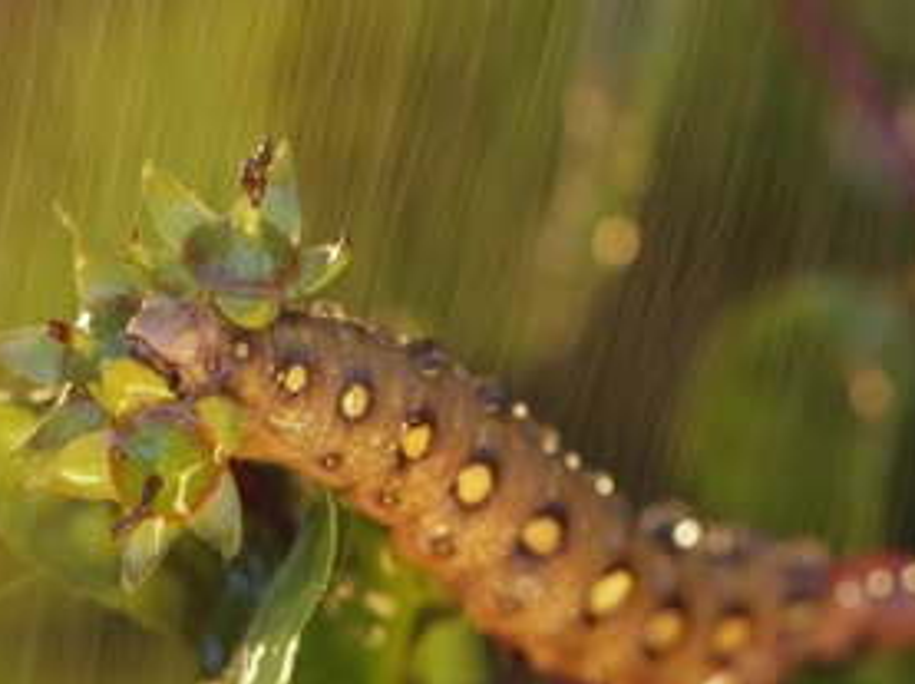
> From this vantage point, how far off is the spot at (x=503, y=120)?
33.6 centimetres
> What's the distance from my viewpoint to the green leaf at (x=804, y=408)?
31.7 centimetres
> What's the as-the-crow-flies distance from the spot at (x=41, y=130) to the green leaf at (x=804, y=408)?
7.2 centimetres
